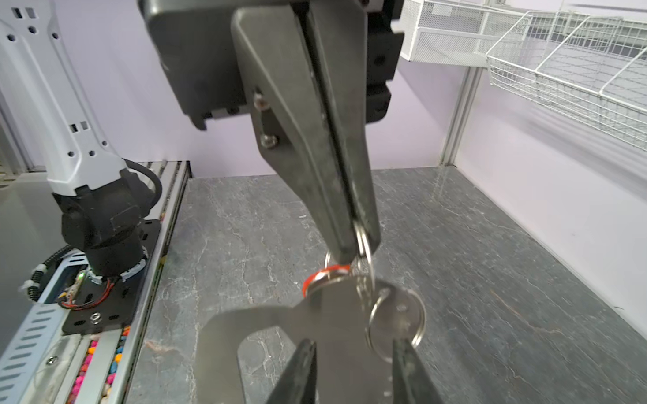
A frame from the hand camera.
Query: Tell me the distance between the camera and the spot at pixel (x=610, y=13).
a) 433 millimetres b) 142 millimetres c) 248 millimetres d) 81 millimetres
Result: a) 433 millimetres
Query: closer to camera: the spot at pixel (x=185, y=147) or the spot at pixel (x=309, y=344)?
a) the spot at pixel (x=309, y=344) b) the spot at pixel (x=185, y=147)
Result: a) the spot at pixel (x=309, y=344)
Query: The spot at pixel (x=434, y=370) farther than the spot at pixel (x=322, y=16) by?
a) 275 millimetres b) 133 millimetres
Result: a) 275 millimetres
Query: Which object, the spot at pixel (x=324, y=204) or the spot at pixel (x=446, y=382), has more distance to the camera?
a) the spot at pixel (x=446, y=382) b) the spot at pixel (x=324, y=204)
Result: a) the spot at pixel (x=446, y=382)
